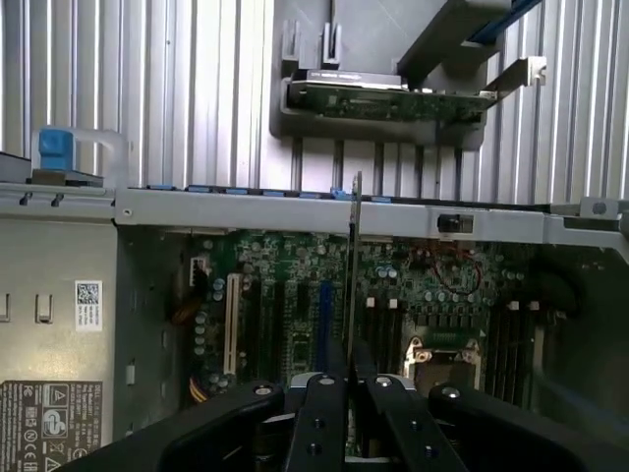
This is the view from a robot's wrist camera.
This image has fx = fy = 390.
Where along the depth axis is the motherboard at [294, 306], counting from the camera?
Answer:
Roughly 35 centimetres
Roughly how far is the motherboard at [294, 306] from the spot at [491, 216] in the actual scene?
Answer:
Roughly 20 centimetres
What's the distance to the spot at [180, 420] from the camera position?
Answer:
Roughly 9 centimetres
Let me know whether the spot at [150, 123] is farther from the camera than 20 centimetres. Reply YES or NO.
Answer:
YES
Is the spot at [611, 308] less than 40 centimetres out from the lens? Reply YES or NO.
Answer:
YES
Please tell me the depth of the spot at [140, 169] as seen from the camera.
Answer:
Roughly 35 centimetres
